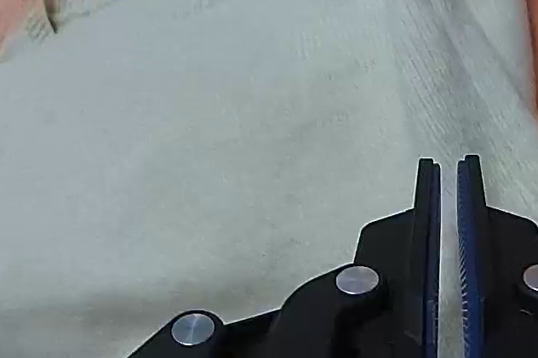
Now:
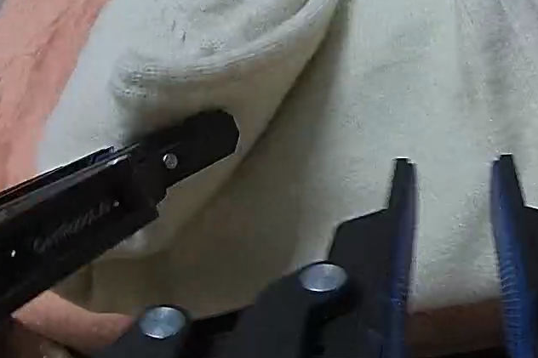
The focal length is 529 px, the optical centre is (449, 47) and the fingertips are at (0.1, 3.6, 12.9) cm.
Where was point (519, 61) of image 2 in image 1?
[477, 112]
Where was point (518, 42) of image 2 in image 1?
[474, 86]
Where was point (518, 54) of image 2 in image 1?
[475, 103]
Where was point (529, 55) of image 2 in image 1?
[488, 104]
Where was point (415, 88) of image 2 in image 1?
[350, 159]
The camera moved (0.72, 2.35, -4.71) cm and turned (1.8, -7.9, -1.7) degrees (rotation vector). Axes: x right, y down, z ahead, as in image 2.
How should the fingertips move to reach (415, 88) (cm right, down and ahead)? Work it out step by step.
Match in image 1: (350, 159)
Lens distortion: small
Without the rotation = (350, 159) rotated by (-1.8, 7.9, 1.7) degrees = (420, 173)
Shift in y = 173 - 88 = 85 px
Pixels from centre = 173 - 47 = 126 px
Depth = (focal length × move down - pixels from centre × move ahead) / shift = (529 × 2.35 - 126 × (-4.71)) / 85 = (1243.15 - (-593.46)) / 85 = 1836.61 / 85 = 21.6 cm
Right of the camera = (x - centre x) × depth / focal length = (415 - 449) × 21.6 / 529 = -1.4 cm
Down from the camera = (y - centre y) × depth / focal length = (88 - 47) × 21.6 / 529 = 1.7 cm
From the fingertips = (right, down, depth) - fingertips = (-1.4, 1.7, 21.6) - (0.1, 3.6, 12.9) = (-1.5, -1.9, 8.7) cm
Would closing now pinch that exact spot? no
